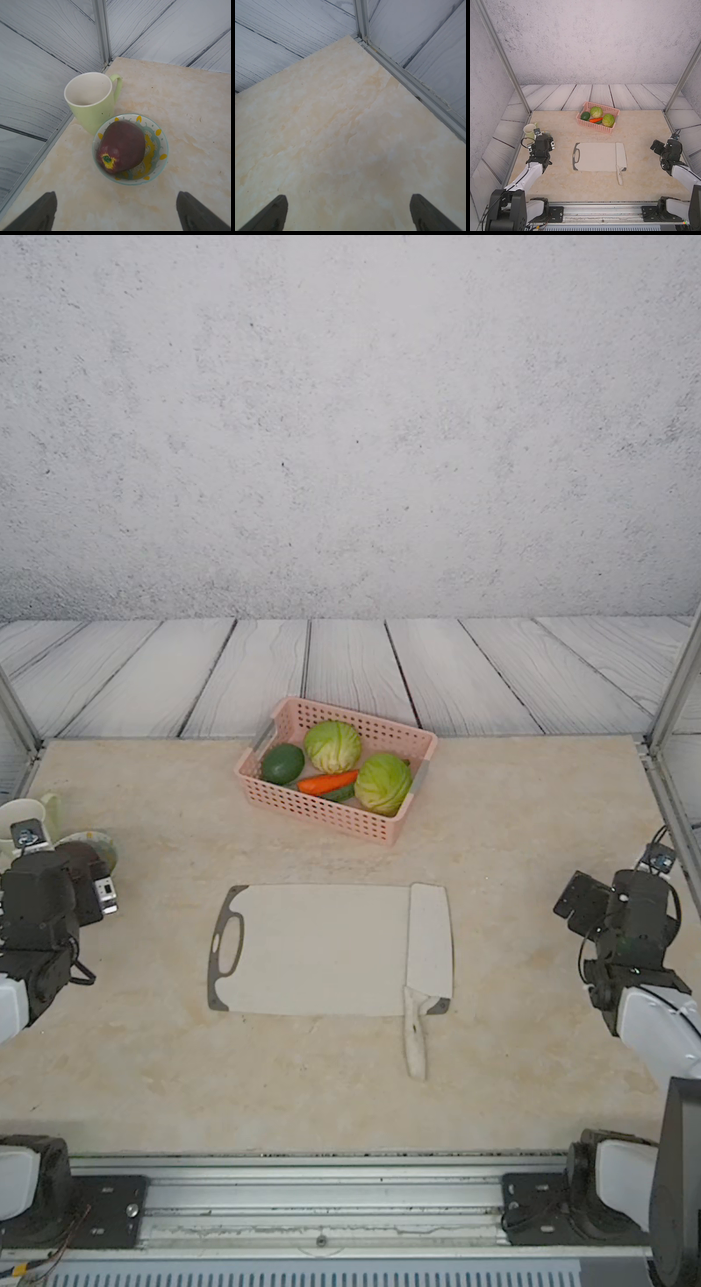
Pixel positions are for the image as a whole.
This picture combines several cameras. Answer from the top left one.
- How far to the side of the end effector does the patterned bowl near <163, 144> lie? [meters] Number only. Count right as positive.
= 0.081
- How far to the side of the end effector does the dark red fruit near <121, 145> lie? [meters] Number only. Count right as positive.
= 0.015
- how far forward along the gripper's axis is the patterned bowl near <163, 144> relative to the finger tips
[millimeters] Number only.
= 98
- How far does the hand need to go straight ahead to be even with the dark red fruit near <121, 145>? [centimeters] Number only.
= 7.7
